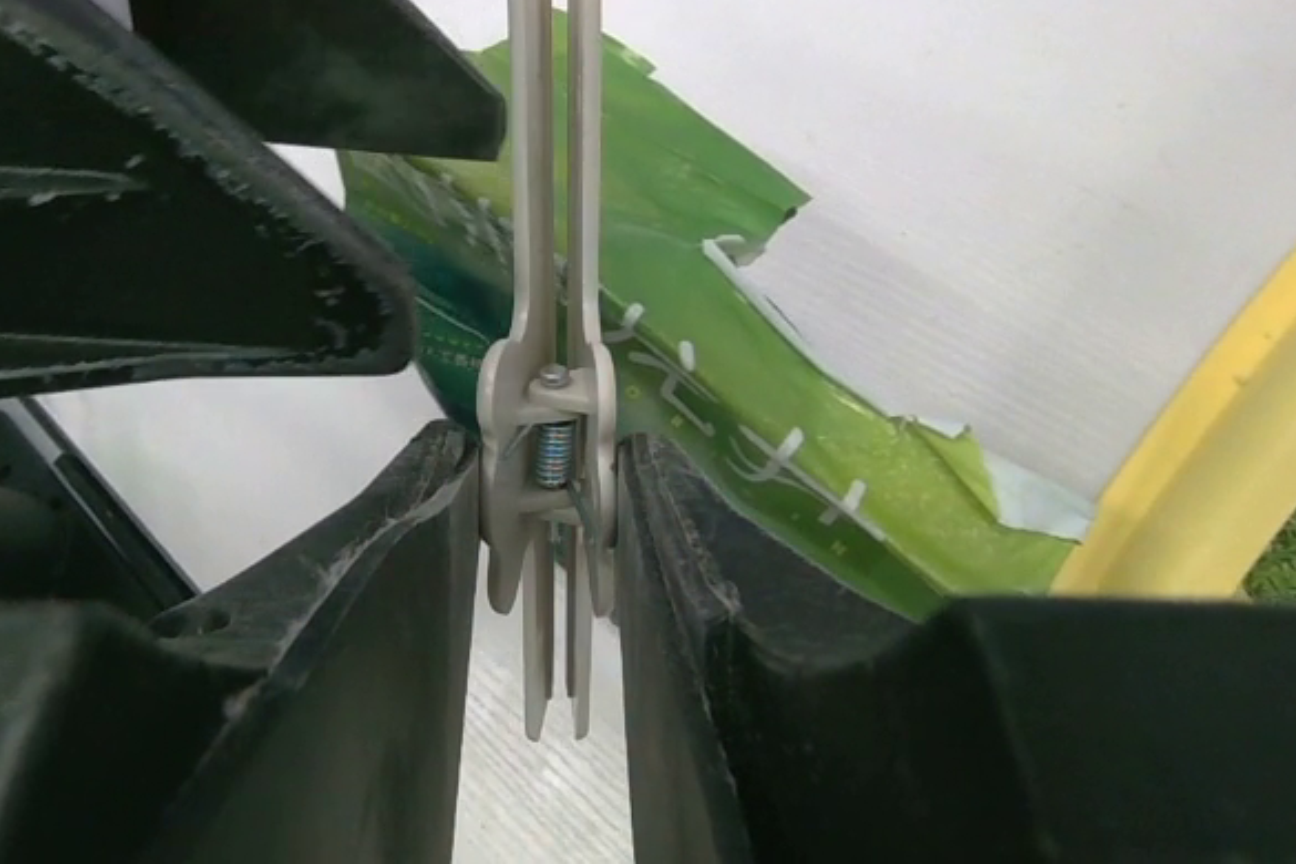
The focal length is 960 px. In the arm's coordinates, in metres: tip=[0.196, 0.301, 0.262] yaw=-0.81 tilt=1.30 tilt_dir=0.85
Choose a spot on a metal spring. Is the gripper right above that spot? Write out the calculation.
Metal spring: pixel (554, 433)
Spot straight below the gripper: (549, 444)
Gap right in the image ≈ 0.004 m
Gap up in the image ≈ -0.001 m
Image right, in the arm's axes = (cos(yaw), sin(yaw)) = (cos(-0.81), sin(-0.81)) = (0.689, -0.724)
Image up, in the arm's axes = (-sin(yaw), cos(yaw)) = (0.724, 0.689)
Move = gap right × image right + gap up × image up = 0.004 × (0.689, -0.724) + (-0.001) × (0.724, 0.689) = (0.002, -0.004) m
Goal = tip + move = (0.196, 0.301) + (0.002, -0.004) = (0.198, 0.297) m
Distance to move = √(0.002² + (-0.004)²) = 0.004 m
Lined up (within 0.02 m)? 0.004 < 0.02, so yes
